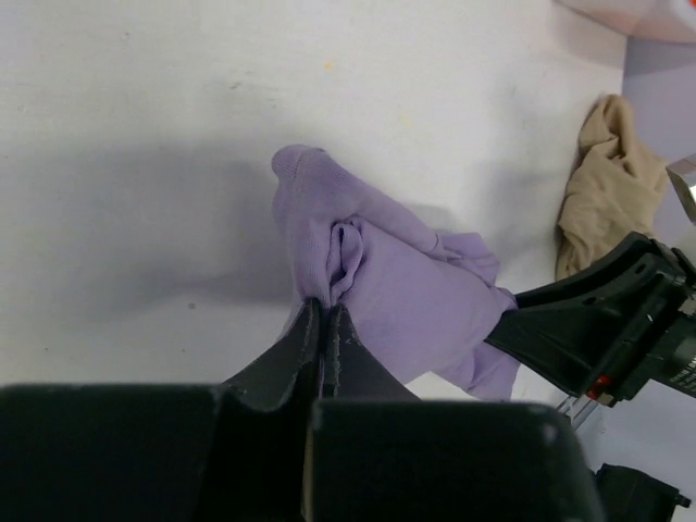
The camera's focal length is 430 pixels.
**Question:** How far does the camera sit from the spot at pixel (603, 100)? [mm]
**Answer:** Close to 497 millimeters.

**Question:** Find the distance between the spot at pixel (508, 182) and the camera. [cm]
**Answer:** Its depth is about 39.9 centimeters.

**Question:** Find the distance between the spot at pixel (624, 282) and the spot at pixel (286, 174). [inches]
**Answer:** Estimated: 8.5 inches.

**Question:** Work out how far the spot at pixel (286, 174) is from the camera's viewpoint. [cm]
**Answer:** Close to 15.2 centimeters.

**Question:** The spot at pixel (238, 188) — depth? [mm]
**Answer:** Its depth is about 219 millimeters.

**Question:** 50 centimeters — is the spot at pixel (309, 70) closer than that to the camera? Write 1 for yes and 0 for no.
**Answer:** 1

